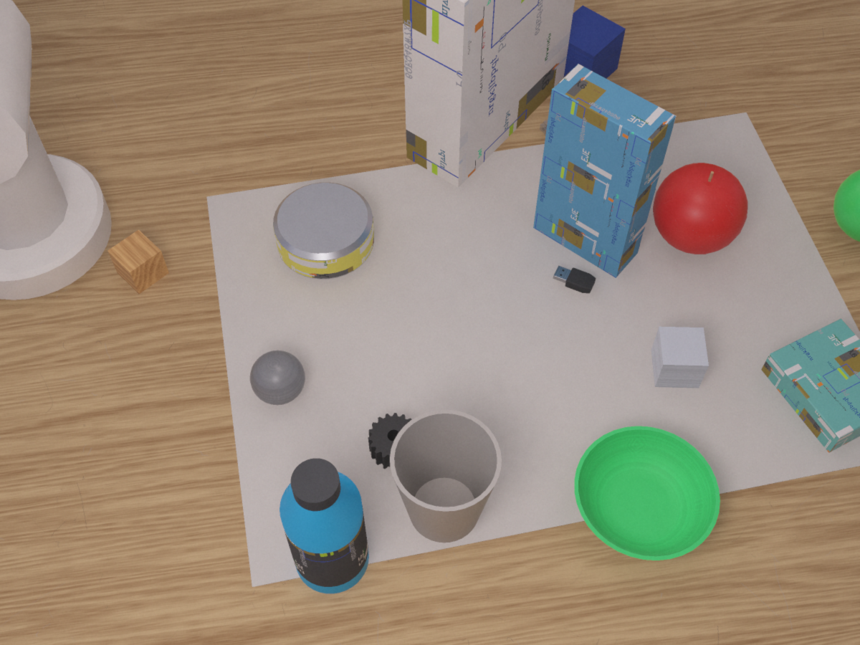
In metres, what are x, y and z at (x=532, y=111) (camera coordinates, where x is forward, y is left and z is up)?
(0.988, -0.098, 0.202)

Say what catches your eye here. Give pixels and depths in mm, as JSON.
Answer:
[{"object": "USB stick", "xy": [575, 279], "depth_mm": 873}, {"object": "cup", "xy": [445, 472], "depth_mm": 773}]

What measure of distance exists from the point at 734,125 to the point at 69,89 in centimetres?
64.4

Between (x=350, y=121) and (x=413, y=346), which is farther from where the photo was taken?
(x=350, y=121)

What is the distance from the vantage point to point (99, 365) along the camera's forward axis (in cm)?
83.8

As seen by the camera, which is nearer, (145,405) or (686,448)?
(686,448)

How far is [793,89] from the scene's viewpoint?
1009 mm

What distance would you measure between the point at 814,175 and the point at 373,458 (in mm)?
489

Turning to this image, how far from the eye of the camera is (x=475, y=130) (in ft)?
2.961

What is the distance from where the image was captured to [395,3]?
1078 mm

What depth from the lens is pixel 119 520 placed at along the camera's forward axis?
0.765 metres

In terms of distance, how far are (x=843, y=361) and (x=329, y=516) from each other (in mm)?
430

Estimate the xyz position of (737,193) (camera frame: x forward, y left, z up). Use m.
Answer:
(0.851, -0.253, 0.106)

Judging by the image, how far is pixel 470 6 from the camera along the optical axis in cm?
77.5

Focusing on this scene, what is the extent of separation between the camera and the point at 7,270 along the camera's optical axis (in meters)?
0.847

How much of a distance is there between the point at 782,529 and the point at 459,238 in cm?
35.8

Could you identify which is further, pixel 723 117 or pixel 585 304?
pixel 723 117

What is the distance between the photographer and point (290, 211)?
0.880 m
